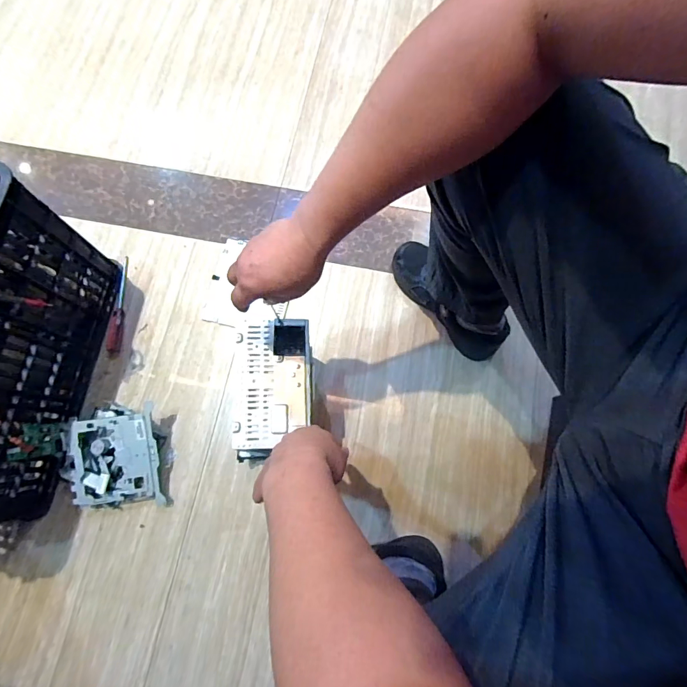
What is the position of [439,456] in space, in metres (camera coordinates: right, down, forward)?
(0.169, 0.198, 0.688)

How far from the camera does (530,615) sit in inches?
10.87

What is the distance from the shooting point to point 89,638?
63.0cm

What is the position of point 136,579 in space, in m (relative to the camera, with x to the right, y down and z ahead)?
(-0.343, 0.391, 0.647)

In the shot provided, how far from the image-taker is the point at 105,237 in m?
0.817

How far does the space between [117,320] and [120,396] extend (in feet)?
0.475

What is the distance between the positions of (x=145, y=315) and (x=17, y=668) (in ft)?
1.998

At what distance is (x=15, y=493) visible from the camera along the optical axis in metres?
0.610

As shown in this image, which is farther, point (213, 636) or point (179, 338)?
point (179, 338)

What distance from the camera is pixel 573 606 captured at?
0.921 ft

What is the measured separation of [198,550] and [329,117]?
904mm

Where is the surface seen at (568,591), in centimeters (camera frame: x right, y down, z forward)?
(16.6, 18.3, 28.9)

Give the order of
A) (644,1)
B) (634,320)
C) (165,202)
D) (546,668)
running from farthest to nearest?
(165,202)
(634,320)
(546,668)
(644,1)

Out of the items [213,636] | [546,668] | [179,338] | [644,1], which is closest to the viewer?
[644,1]

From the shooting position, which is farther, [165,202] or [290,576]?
[165,202]

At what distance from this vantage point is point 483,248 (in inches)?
15.67

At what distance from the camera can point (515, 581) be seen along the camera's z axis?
297 mm

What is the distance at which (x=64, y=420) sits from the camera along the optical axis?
0.680 metres

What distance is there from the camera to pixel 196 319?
2.489ft

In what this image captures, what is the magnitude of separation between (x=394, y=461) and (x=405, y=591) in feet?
1.565

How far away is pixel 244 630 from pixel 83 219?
0.836 metres

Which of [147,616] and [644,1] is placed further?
[147,616]

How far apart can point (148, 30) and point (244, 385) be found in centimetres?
100.6
